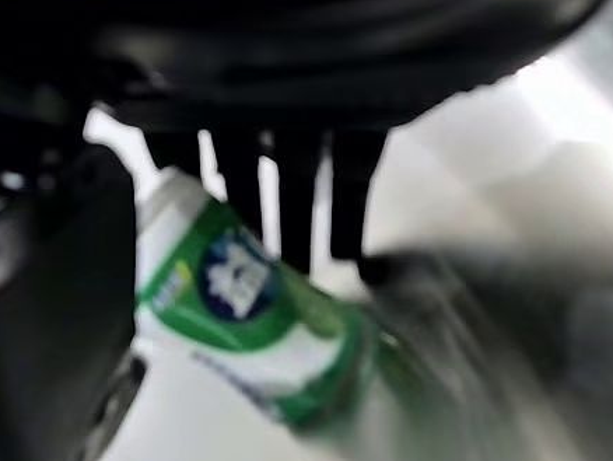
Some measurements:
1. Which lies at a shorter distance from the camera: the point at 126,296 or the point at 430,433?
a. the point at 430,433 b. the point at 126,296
b
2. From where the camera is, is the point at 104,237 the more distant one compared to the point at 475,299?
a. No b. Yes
a
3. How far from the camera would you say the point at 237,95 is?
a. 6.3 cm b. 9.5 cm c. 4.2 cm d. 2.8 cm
a
